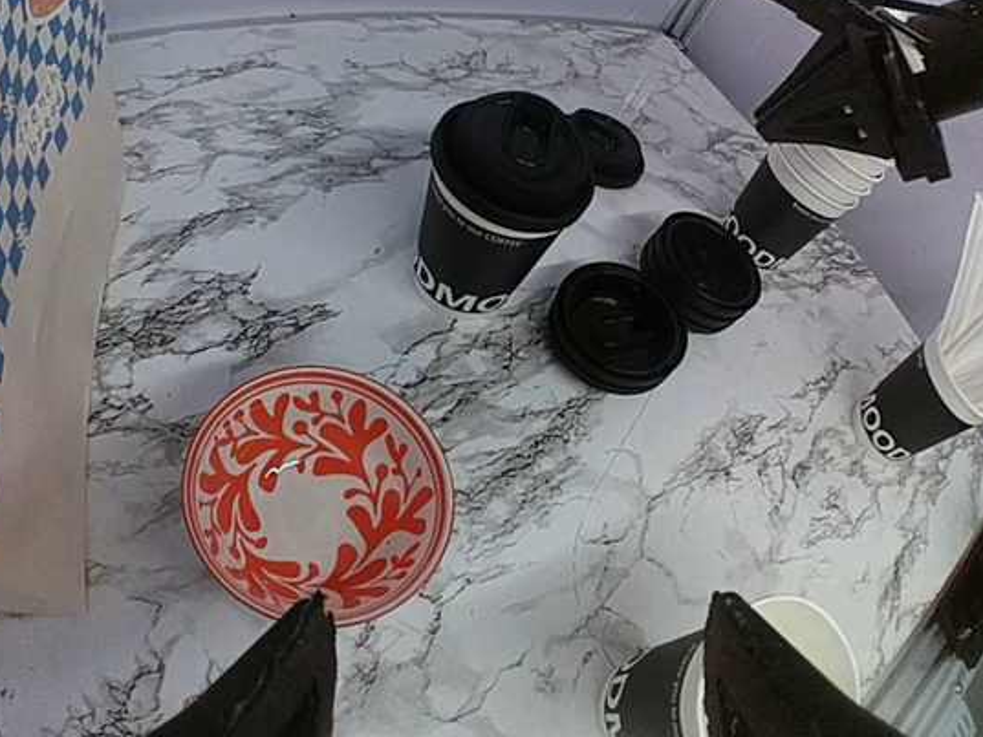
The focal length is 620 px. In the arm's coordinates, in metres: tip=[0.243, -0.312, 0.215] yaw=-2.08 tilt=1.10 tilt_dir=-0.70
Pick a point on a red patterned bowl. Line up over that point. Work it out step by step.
Red patterned bowl: pixel (315, 480)
Going straight down, the gripper lands at: (363, 672)
Error right in the image ≈ -0.032 m
Error up in the image ≈ 0.090 m
Image right, in the arm's axes = (cos(yaw), sin(yaw)) = (cos(-2.08), sin(-2.08)) = (-0.487, -0.873)
Image up, in the arm's axes = (-sin(yaw), cos(yaw)) = (0.873, -0.487)
Move = error right × image right + error up × image up = -0.032 × (-0.487, -0.873) + 0.090 × (0.873, -0.487) = (0.094, -0.016) m
Target = tip + move = (0.243, -0.312) + (0.094, -0.016) = (0.337, -0.328) m
Distance to move = √(0.094² + (-0.016)²) = 0.095 m
Lined up before the move (within 0.02 m)? 0.095 ≥ 0.02, so no
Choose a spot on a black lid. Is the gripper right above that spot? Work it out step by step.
Black lid: pixel (617, 333)
Going straight down, the gripper lands at: (363, 672)
Error right in the image ≈ 0.140 m
Error up in the image ≈ 0.211 m
Image right, in the arm's axes = (cos(yaw), sin(yaw)) = (cos(-2.08), sin(-2.08)) = (-0.487, -0.873)
Image up, in the arm's axes = (-sin(yaw), cos(yaw)) = (0.873, -0.487)
Move = error right × image right + error up × image up = 0.140 × (-0.487, -0.873) + 0.211 × (0.873, -0.487) = (0.116, -0.225) m
Target = tip + move = (0.243, -0.312) + (0.116, -0.225) = (0.359, -0.537) m
Distance to move = √(0.116² + (-0.225)²) = 0.253 m
Lined up (within 0.02 m)? 0.253 ≥ 0.02, so no
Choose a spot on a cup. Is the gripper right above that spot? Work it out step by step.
Cup: pixel (511, 180)
Going straight down, the gripper lands at: (363, 672)
Error right in the image ≈ 0.030 m
Error up in the image ≈ 0.209 m
Image right, in the arm's axes = (cos(yaw), sin(yaw)) = (cos(-2.08), sin(-2.08)) = (-0.487, -0.873)
Image up, in the arm's axes = (-sin(yaw), cos(yaw)) = (0.873, -0.487)
Move = error right × image right + error up × image up = 0.030 × (-0.487, -0.873) + 0.209 × (0.873, -0.487) = (0.168, -0.128) m
Target = tip + move = (0.243, -0.312) + (0.168, -0.128) = (0.411, -0.440) m
Distance to move = √(0.168² + (-0.128)²) = 0.211 m
Lined up (within 0.02 m)? 0.211 ≥ 0.02, so no
